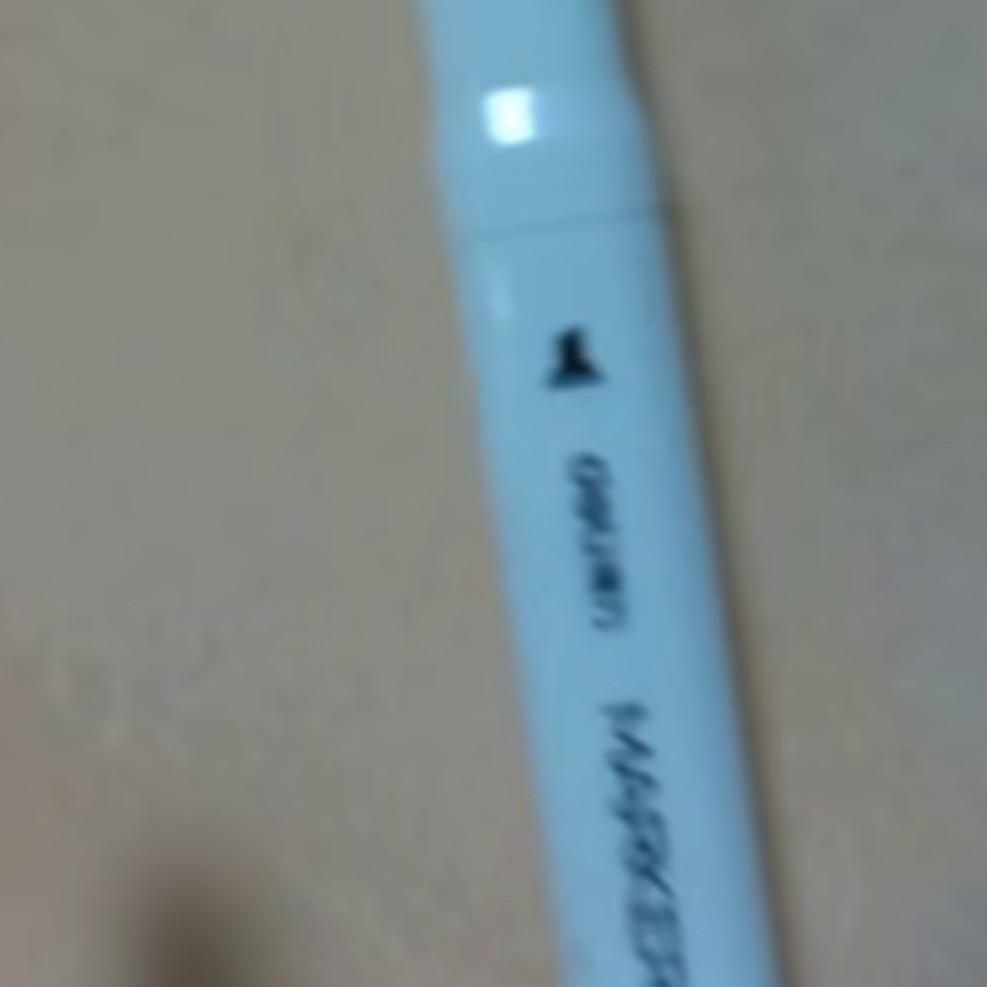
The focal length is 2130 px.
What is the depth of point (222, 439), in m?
0.155
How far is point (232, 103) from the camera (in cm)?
15.3
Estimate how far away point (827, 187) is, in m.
0.157
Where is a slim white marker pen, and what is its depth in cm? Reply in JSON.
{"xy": [544, 134], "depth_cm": 14.5}
